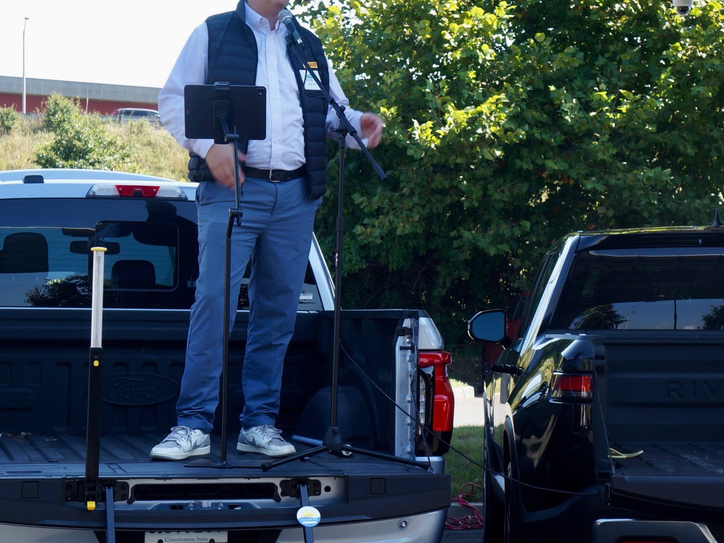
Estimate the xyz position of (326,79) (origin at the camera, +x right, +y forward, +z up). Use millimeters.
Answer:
(-144, 4804, 774)

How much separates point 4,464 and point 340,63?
44.7ft

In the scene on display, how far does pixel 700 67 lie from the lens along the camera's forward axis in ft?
52.8

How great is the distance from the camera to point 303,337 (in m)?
5.25

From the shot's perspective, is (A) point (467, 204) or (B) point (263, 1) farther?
(A) point (467, 204)

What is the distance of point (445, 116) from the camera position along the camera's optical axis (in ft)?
52.1

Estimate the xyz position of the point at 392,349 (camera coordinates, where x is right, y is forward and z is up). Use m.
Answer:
(0.12, 4.53, -0.29)

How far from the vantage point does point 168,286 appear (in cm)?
585

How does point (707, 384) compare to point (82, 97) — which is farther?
point (82, 97)

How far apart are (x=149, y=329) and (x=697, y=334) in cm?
220

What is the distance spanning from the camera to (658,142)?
16.4 m

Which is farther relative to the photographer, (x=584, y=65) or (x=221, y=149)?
(x=584, y=65)

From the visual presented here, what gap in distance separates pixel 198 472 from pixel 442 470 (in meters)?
1.01

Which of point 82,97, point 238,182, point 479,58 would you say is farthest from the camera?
point 82,97

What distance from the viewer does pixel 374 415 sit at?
4.77m

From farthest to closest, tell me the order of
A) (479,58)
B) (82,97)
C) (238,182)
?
(82,97)
(479,58)
(238,182)

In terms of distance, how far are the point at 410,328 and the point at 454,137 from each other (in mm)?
11332

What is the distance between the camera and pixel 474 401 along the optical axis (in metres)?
15.9

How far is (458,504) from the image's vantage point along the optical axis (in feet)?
26.4

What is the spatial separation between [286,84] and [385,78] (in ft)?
37.4

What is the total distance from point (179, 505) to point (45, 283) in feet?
6.92

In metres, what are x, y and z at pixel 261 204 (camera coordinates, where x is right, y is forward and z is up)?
(-0.40, 4.79, 0.27)

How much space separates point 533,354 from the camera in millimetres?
4935
